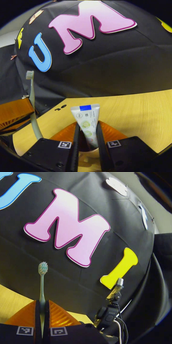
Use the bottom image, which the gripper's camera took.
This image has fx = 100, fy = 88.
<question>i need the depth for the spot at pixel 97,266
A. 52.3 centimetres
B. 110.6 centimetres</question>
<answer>A.</answer>
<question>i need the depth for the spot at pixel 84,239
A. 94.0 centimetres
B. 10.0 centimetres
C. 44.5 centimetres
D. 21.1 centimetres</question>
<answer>C.</answer>
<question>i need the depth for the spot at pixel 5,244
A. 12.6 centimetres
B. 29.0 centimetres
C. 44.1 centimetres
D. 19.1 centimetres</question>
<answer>B.</answer>
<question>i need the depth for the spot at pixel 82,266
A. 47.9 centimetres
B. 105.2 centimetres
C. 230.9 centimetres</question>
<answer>A.</answer>
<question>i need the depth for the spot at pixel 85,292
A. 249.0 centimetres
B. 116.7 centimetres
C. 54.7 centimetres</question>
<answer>C.</answer>
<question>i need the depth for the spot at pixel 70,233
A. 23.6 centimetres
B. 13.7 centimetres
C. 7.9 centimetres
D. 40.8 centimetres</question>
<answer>D.</answer>
